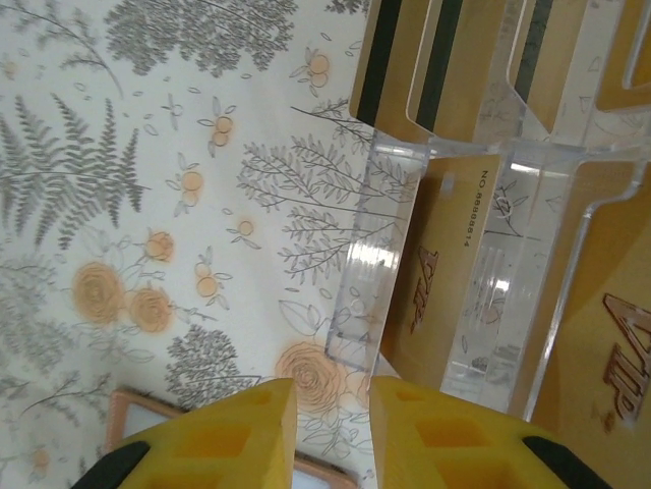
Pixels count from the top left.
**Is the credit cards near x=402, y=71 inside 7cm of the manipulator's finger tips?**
Nope.

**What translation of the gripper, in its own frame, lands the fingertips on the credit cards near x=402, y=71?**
3.1cm right, 6.7cm up and 11.1cm forward.

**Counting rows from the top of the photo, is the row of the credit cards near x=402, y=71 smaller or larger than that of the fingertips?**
Smaller.

